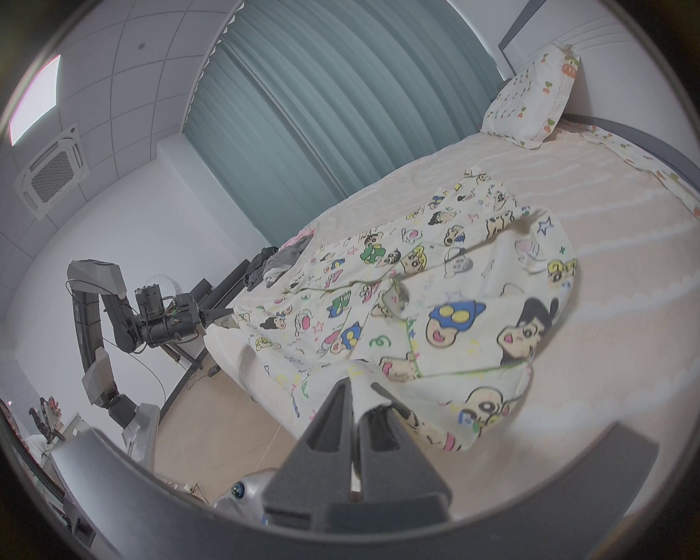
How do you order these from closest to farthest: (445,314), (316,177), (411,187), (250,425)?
(445,314) < (411,187) < (250,425) < (316,177)

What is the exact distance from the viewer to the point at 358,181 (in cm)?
168.6

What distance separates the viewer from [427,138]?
47.53 inches

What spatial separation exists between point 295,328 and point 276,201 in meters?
2.304

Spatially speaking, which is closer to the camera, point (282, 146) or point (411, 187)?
point (411, 187)

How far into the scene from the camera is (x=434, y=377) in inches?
4.71

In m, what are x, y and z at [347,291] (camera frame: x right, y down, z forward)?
(-0.003, 0.019, 0.327)

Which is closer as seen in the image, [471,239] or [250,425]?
[471,239]

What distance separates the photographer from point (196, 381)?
64.15 inches

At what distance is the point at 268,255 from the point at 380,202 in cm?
73.8

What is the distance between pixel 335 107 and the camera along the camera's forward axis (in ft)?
4.101

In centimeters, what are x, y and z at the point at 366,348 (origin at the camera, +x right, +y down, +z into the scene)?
(1.7, 6.8, 18.3)

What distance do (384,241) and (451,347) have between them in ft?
0.983

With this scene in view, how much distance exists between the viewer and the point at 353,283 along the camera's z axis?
0.333 meters

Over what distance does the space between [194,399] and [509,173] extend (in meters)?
2.548

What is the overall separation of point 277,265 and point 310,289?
418mm

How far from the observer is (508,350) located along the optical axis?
96 mm

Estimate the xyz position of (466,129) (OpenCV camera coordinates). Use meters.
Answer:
(0.883, -1.146, 1.046)

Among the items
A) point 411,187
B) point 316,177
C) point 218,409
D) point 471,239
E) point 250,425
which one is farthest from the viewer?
point 316,177

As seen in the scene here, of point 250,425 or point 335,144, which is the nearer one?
point 250,425

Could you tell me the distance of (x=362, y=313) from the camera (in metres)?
0.256

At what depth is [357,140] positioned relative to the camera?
1410 millimetres

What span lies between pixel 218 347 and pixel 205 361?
2.070 meters
